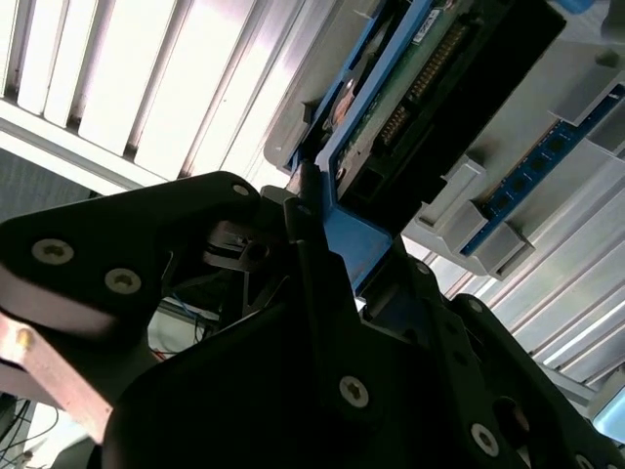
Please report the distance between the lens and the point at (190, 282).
The camera is 4.2 in from the point at (190, 282).
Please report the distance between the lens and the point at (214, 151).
The camera is 10.6 in from the point at (214, 151).
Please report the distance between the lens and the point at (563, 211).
The camera is 11.4 in from the point at (563, 211).
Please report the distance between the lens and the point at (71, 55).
The camera is 9.4 in from the point at (71, 55).
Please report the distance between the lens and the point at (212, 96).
The camera is 9.8 in from the point at (212, 96).
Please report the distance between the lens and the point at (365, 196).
The camera is 4.9 in from the point at (365, 196).
